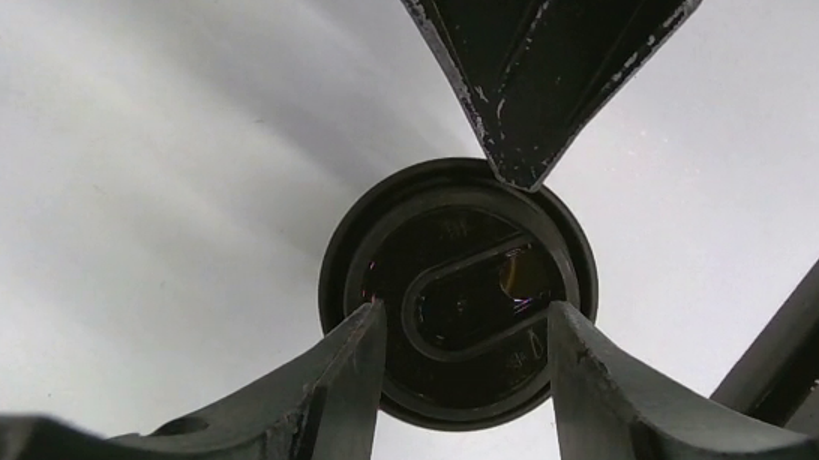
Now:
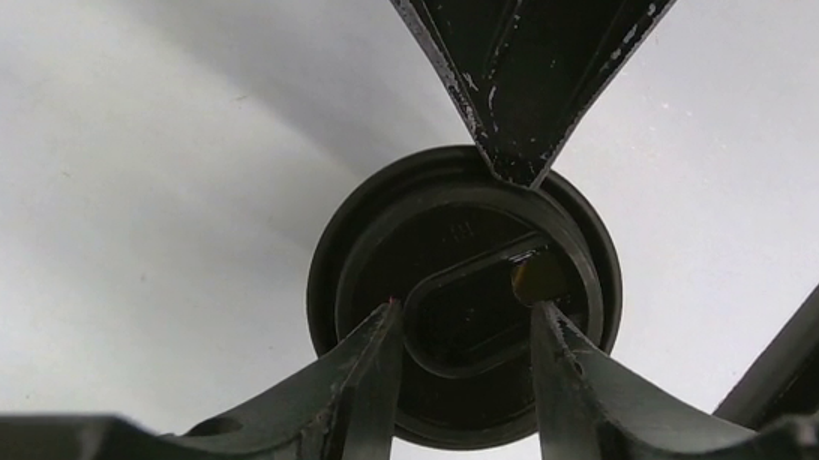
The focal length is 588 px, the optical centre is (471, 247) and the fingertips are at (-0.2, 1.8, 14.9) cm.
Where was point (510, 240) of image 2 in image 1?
[499, 238]
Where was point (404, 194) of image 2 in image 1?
[405, 196]
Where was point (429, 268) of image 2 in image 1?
[427, 262]
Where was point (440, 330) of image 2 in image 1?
[435, 318]
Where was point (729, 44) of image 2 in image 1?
[701, 78]
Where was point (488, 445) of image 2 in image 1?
[478, 424]
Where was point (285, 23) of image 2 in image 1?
[299, 56]
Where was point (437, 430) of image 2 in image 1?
[431, 408]
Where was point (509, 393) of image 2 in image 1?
[497, 376]
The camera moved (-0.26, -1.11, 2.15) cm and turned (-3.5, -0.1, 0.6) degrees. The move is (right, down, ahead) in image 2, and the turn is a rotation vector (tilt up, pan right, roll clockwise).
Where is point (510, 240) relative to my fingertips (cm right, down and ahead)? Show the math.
In image 1: (499, 238)
Lens distortion: small
Corrected for the turn = (499, 238) rotated by (3.5, 0.1, -0.6) degrees = (500, 202)
Parallax in y = 202 - 240 = -38 px
Pixels from centre = 202 - 247 = -45 px
Depth = (focal length · move down - pixels from centre · move ahead) / parallax = (588 · (-1.11) - (-45) · 2.15) / (-38) = (-652.68 - (-96.75)) / (-38) = -555.93 / (-38) = 14.6 cm
Right of the camera = (x - centre x) · depth / focal length = (510 - 471) · 14.6 / 588 = 1.0 cm
Down from the camera = (y - centre y) · depth / focal length = (240 - 247) · 14.6 / 588 = -0.2 cm
From the fingertips = (right, down, depth) - fingertips = (1.0, -0.2, 14.6) - (-0.2, 1.8, 14.9) = (1.2, -2.0, -0.3) cm
Between the fingers? maybe
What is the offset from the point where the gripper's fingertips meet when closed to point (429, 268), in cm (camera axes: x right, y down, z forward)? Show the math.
In image 1: (427, 262)
Lens distortion: small
Corrected for the turn = (427, 262) rotated by (3.5, 0.1, -0.6) degrees = (428, 227)
Parallax in y = 227 - 268 = -41 px
Pixels from centre = 227 - 247 = -20 px
Depth = (focal length · move down - pixels from centre · move ahead) / parallax = (588 · (-1.11) - (-20) · 2.15) / (-41) = (-652.68 - (-43)) / (-41) = -609.68 / (-41) = 14.9 cm
Right of the camera = (x - centre x) · depth / focal length = (429 - 471) · 14.9 / 588 = -1.1 cm
Down from the camera = (y - centre y) · depth / focal length = (268 - 247) · 14.9 / 588 = 0.5 cm
From the fingertips = (right, down, depth) - fingertips = (-1.1, 0.5, 14.9) - (-0.2, 1.8, 14.9) = (-0.9, -1.3, 0.0) cm
Between the fingers? maybe
